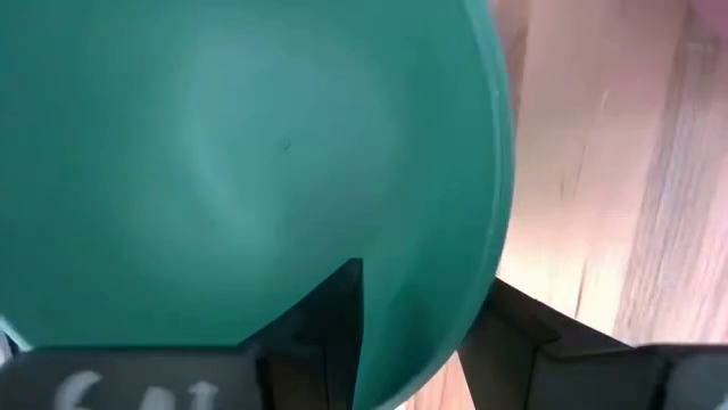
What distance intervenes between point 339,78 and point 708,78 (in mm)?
118

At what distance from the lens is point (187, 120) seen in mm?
139

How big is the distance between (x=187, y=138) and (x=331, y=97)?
0.192ft

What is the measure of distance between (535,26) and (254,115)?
0.103m

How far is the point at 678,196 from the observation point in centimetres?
12.6

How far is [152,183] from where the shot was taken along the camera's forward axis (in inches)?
5.41

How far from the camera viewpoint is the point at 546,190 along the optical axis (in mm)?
135

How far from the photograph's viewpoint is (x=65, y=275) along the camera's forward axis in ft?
0.382

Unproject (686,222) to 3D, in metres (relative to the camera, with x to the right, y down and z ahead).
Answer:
(0.111, 0.005, 0.127)

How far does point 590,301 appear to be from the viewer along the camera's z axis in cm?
14.2

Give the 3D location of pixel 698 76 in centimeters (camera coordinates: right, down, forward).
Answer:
(10.5, -4.2, 11.6)

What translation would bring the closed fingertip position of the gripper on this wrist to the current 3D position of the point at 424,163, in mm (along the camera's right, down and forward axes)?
(8, -33, 4)

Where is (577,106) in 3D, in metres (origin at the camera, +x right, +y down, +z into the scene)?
(0.072, -0.035, 0.125)

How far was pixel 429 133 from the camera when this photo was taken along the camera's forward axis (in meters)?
0.110

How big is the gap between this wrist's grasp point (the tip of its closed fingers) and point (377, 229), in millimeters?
25

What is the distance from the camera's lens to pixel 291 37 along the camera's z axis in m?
0.126

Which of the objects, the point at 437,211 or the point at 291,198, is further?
the point at 291,198

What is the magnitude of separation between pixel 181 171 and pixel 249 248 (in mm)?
40

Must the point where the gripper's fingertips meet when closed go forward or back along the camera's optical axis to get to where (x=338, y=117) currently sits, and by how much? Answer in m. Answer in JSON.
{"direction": "forward", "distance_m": 0.023}

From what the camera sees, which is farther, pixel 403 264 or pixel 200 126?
pixel 200 126

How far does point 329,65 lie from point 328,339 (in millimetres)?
98

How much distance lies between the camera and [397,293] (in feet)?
0.361

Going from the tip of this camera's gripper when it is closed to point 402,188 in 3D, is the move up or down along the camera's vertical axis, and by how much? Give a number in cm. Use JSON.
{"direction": "up", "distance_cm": 2.6}

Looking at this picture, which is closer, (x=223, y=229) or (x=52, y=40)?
(x=52, y=40)

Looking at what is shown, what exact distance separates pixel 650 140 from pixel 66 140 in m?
0.195
